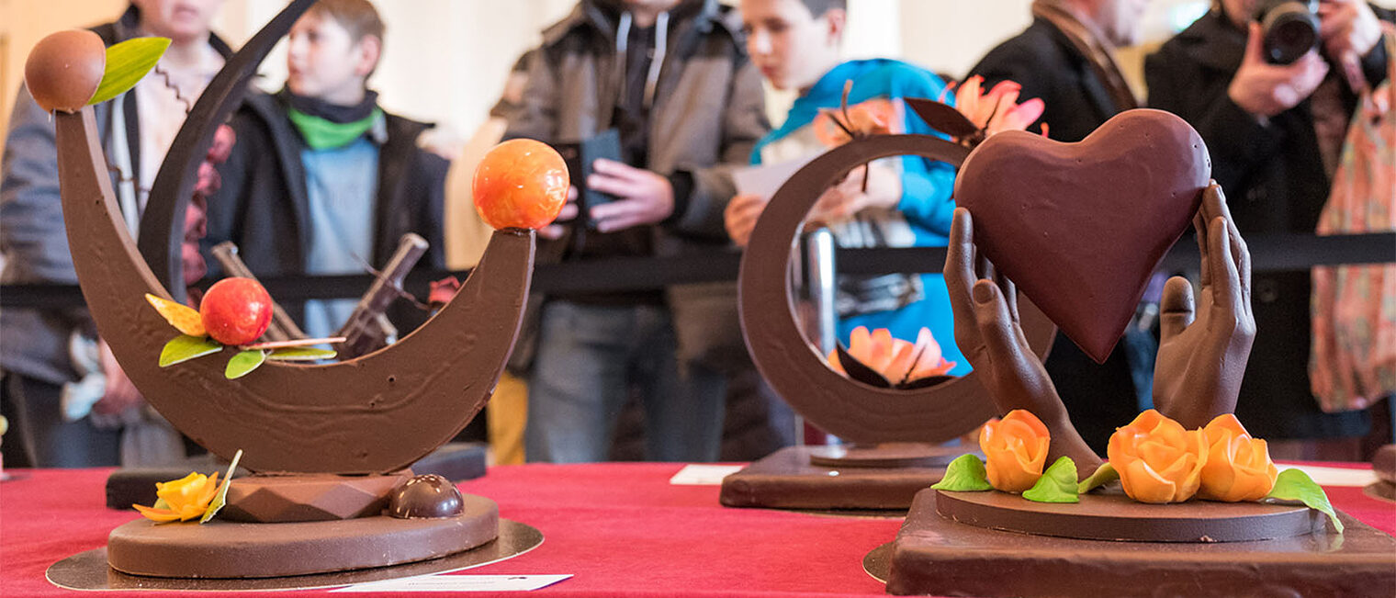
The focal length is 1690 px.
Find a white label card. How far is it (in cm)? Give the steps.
Location: (459, 584)
Opposite edges: (331, 590), (571, 576)
Span in the image = √((571 − 331)² + (590 − 576)²) = 240 px
Actual span ≈ 16.2 cm
Depth = focal length × actual span ÷ span in the image = 1690 × 16.2 ÷ 240 = 114.1 cm
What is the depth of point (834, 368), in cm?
167.3
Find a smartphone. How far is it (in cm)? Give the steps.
Location: (587, 161)
Opposite edges: (587, 225), (604, 130)
Span in the image = √((604 − 587)² + (225 − 130)²) = 97 px
Actual span ≈ 15.3 cm
Depth = focal length × actual span ÷ span in the image = 1690 × 15.3 ÷ 97 = 266.6 cm
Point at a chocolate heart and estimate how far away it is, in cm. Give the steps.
Location: (1086, 215)
Opposite edges: (994, 263), (1207, 152)
Span in the image = √((1207 − 994)² + (263 − 152)²) = 240 px
Actual span ≈ 16.6 cm
Depth = focal length × actual span ÷ span in the image = 1690 × 16.6 ÷ 240 = 116.9 cm
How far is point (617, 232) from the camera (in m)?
2.819
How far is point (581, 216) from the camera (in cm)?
274.6
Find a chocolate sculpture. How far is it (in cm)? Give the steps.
Location: (829, 391)
Opposite edges: (846, 90), (846, 504)
Span in the image = 504 − 90 = 414 px
Actual span ≈ 40.0 cm
Depth = focal length × actual span ÷ span in the image = 1690 × 40.0 ÷ 414 = 163.3 cm
